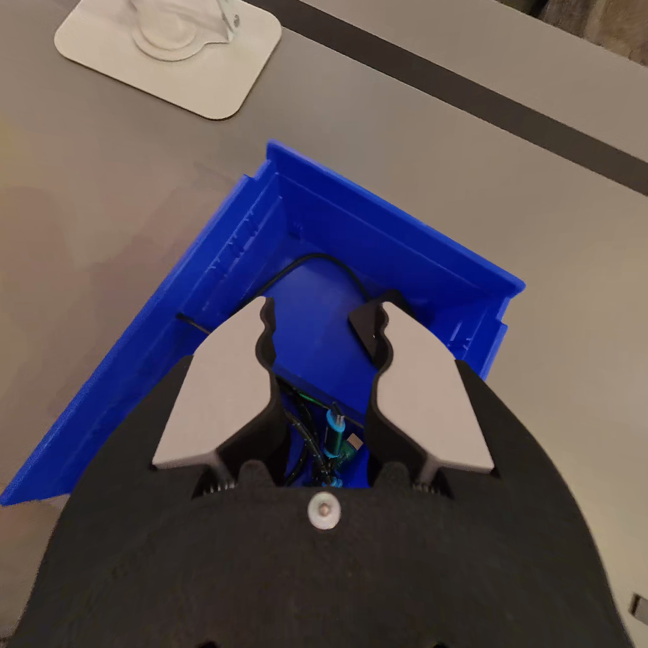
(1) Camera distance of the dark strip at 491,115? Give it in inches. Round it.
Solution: Roughly 13 inches
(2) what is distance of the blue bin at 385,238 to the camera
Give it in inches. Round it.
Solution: Roughly 9 inches
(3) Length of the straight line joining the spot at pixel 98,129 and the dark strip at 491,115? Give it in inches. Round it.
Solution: Roughly 18 inches
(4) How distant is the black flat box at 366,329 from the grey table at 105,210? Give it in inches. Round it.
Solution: Roughly 12 inches
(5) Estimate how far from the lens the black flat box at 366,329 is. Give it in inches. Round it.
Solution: Roughly 11 inches
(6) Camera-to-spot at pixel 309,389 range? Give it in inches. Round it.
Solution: Roughly 9 inches
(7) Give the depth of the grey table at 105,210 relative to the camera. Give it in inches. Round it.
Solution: Roughly 11 inches
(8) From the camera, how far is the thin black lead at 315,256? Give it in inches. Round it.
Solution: Roughly 11 inches
